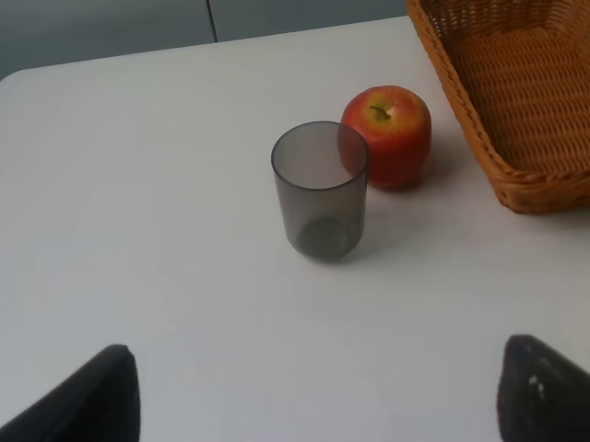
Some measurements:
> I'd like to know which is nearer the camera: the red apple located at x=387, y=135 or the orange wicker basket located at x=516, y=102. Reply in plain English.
Comparing the red apple located at x=387, y=135 with the orange wicker basket located at x=516, y=102, the nearer to the camera is the red apple.
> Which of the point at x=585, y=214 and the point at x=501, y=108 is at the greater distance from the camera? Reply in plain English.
When the point at x=585, y=214 and the point at x=501, y=108 are compared by camera distance, the farther is the point at x=501, y=108.
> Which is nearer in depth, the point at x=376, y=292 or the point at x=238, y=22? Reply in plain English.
Looking at the point at x=376, y=292 and the point at x=238, y=22, the camera sits closer to the point at x=376, y=292.
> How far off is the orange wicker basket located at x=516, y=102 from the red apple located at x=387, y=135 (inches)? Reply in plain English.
The actual distance between the red apple located at x=387, y=135 and the orange wicker basket located at x=516, y=102 is close to 6.8 in.
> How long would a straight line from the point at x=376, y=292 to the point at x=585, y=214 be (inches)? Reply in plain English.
Measured point to point, the point at x=376, y=292 and the point at x=585, y=214 are 7.5 in apart.
